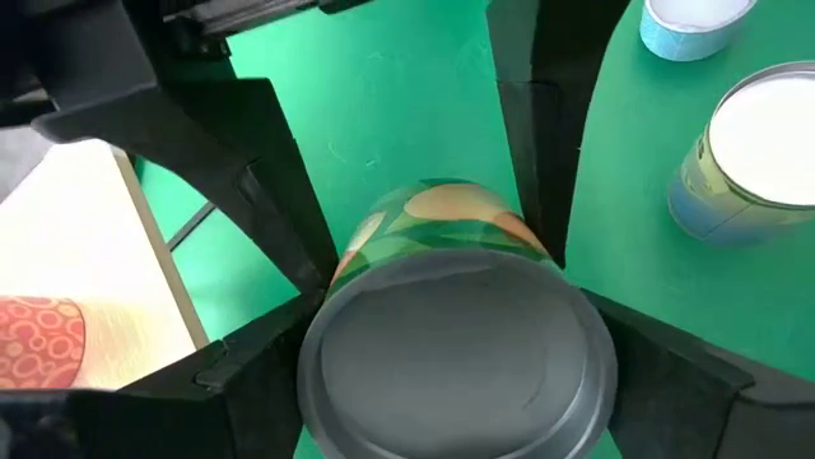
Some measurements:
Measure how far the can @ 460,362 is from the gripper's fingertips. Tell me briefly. Close to 2.4 cm.
